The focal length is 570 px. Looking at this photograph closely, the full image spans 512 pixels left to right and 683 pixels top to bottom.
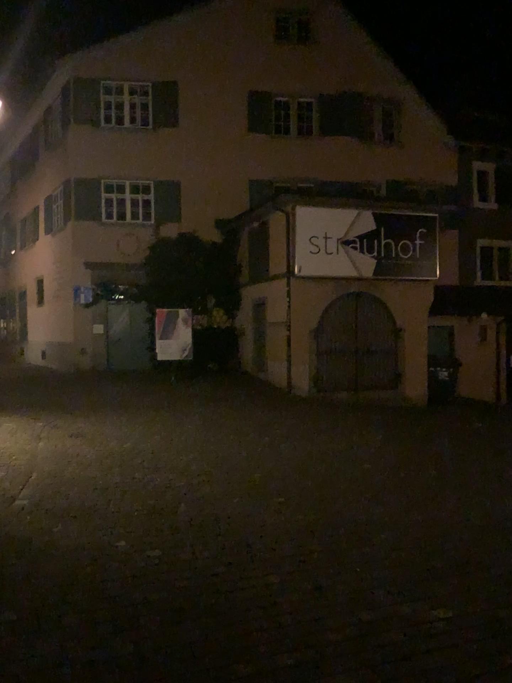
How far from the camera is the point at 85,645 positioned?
2.56 m

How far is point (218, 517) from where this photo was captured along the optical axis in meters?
4.35

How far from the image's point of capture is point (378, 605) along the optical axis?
3.08 metres

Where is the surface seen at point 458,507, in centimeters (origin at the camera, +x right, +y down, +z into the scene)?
(173, 147, 483)

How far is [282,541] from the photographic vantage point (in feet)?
12.9

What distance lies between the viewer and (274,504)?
4.75 metres

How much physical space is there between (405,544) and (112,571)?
2003 mm

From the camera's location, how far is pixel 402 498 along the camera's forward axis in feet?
16.4

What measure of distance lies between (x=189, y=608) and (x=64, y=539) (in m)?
1.24

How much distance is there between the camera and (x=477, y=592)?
331 centimetres

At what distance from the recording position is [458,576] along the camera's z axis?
3.51m

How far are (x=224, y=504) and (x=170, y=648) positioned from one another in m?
2.11

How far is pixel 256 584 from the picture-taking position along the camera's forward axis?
10.7 feet

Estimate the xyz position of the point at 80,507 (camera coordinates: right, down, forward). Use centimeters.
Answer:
(-135, 133, 438)

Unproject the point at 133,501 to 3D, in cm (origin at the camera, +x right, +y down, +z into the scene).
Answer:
(-98, 135, 458)
